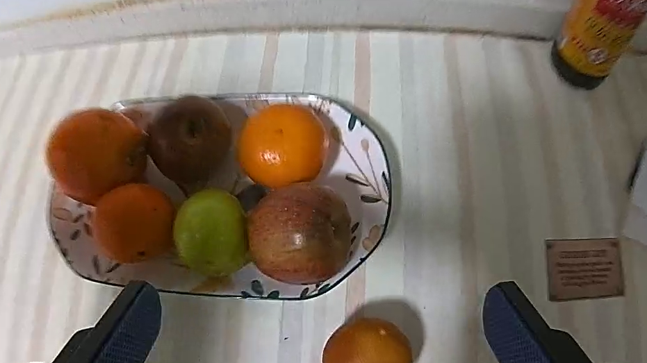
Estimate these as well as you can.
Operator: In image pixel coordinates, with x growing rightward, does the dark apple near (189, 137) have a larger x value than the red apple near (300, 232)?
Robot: No.
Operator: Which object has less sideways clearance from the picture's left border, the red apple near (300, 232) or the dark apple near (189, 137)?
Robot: The dark apple.
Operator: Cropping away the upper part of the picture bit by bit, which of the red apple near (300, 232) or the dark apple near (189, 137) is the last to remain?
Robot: The red apple.
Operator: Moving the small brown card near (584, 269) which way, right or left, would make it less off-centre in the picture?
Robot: Left.
